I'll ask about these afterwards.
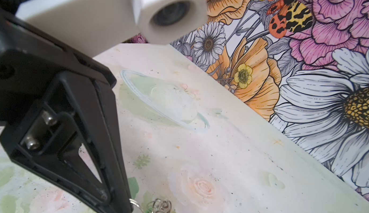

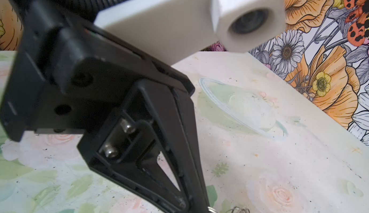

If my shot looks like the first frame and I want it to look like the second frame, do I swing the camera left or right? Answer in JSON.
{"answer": "left"}
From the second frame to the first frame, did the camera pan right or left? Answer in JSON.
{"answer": "right"}
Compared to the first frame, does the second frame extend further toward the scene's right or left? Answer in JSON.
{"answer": "left"}
